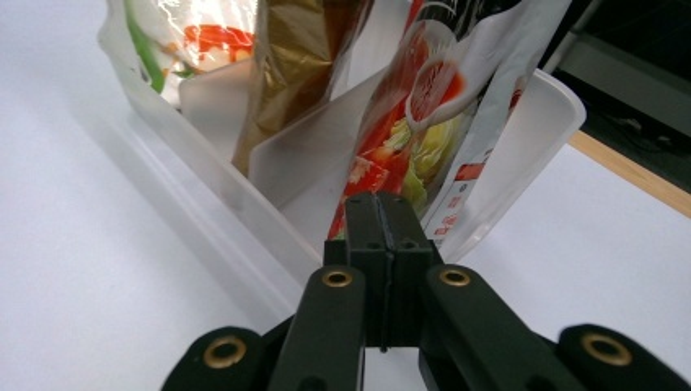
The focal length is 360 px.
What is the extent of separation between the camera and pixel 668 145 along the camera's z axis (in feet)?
5.309

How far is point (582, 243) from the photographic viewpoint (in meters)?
0.240

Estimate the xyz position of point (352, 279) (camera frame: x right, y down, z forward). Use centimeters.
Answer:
(0.2, 1.7, 7.0)

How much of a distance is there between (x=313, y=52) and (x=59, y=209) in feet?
0.516

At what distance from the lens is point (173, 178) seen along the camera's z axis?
0.208m

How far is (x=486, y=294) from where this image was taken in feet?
0.212

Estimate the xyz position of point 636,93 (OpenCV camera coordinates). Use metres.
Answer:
(1.086, -0.379, 1.309)

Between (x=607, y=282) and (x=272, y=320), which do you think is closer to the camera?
(x=272, y=320)

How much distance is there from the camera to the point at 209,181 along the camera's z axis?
0.195 metres

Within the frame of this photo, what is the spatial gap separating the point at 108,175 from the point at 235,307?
11.0cm

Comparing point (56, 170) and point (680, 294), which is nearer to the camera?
point (56, 170)

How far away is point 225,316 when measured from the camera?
0.543ft

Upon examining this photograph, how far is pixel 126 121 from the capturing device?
8.98 inches

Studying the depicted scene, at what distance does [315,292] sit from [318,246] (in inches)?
5.16

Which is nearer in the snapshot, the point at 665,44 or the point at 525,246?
the point at 525,246

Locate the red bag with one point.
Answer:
(408, 123)

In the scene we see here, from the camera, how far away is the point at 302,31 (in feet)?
0.409
